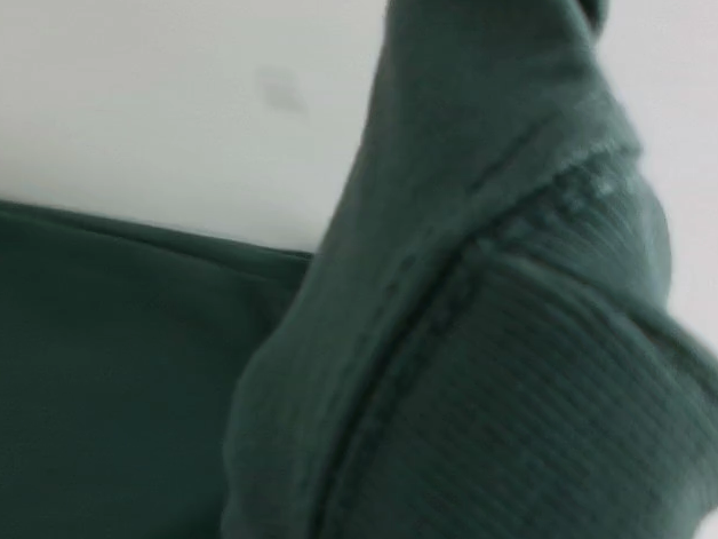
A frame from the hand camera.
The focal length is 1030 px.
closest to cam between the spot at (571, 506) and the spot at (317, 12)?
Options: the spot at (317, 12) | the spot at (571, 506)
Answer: the spot at (571, 506)
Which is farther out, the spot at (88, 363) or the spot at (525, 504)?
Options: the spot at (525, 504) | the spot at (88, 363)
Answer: the spot at (88, 363)
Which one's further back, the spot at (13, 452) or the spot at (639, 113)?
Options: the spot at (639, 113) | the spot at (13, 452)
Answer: the spot at (639, 113)
